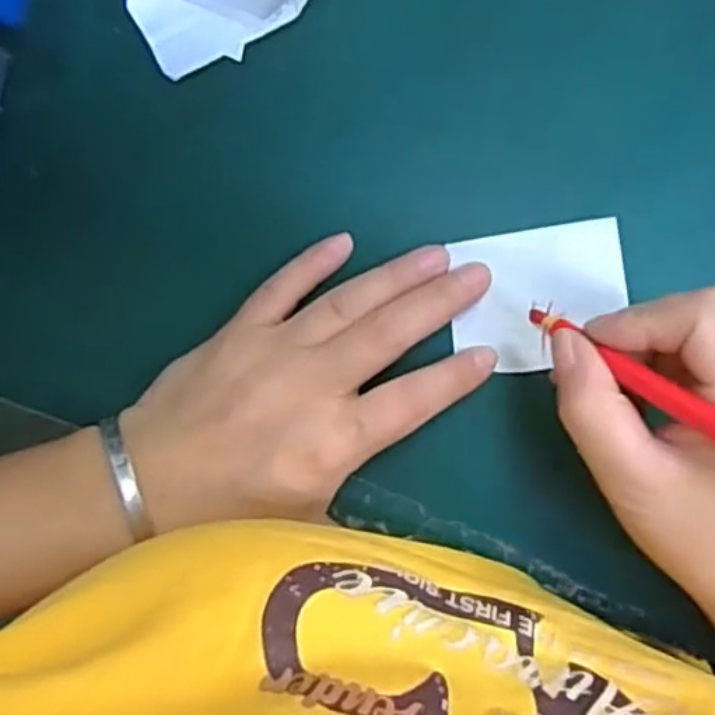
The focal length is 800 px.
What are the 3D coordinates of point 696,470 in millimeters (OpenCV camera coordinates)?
(103, 34, 243)

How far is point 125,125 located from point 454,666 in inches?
9.33

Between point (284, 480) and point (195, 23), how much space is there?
0.18 meters

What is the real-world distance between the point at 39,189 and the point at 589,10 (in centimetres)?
23.6

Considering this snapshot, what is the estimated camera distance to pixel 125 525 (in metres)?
0.29

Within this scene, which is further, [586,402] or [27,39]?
[27,39]

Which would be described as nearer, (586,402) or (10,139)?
(586,402)

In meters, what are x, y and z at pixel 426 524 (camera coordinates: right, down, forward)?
(0.029, 0.067, 0.335)

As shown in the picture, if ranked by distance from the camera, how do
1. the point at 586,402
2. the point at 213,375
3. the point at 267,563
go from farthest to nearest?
1. the point at 213,375
2. the point at 586,402
3. the point at 267,563

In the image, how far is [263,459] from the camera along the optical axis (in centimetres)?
29.3

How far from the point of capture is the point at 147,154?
12.80 inches

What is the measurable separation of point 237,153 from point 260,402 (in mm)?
105

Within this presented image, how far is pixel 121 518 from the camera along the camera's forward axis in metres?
0.29

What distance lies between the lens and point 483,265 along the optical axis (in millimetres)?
317

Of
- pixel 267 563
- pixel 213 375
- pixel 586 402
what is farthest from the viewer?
pixel 213 375

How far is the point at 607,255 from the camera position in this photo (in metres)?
0.32

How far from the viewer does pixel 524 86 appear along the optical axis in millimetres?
318

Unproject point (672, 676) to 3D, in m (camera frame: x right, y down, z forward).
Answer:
(0.092, 0.092, 0.238)

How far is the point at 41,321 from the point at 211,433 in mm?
102

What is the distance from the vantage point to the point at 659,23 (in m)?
0.30

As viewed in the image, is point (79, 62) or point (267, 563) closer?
point (267, 563)

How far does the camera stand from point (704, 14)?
301mm

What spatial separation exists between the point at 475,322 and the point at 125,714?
0.638ft
